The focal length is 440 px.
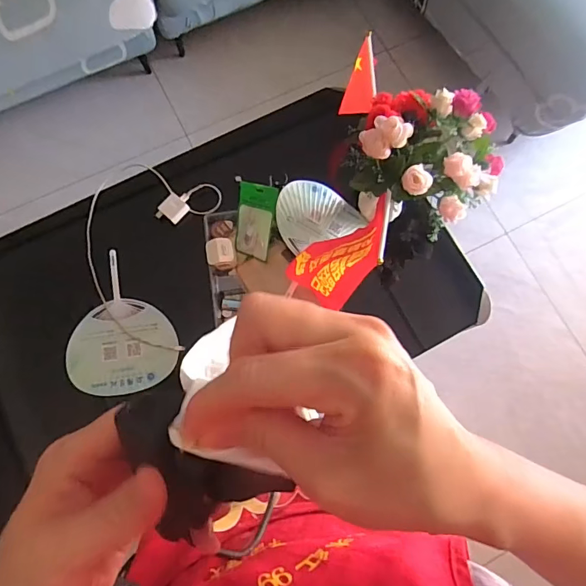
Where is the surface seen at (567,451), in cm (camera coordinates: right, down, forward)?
(81.9, 47.2, 132.2)

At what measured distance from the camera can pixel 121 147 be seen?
1.556 metres

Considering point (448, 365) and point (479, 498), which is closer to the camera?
point (479, 498)

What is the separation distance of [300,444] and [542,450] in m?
1.415

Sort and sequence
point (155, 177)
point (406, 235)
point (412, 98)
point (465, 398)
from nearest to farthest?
1. point (412, 98)
2. point (155, 177)
3. point (406, 235)
4. point (465, 398)

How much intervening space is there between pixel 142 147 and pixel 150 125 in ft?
0.262

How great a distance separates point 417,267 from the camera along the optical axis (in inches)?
48.50

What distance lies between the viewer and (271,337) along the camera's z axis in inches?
7.03

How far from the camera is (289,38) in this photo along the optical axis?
155.3 centimetres

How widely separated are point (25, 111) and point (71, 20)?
343 mm

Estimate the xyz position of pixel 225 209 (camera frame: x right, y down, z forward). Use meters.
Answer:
(-0.158, -0.194, 1.033)

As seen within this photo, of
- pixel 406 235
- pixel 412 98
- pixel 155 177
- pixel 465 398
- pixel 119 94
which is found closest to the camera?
pixel 412 98

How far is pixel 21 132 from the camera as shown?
1.423 metres

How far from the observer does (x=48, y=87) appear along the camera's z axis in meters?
1.325

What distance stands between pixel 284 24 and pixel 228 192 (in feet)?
2.839

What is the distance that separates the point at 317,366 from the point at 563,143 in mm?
1656

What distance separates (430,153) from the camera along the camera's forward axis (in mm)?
853

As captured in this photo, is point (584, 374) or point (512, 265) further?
point (512, 265)

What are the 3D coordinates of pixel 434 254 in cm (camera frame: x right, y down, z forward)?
(37.9, -10.2, 118.7)

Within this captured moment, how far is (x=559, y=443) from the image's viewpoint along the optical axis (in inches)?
52.18

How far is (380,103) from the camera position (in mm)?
765

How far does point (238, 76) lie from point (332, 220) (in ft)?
2.882

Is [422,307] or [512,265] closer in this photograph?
[422,307]
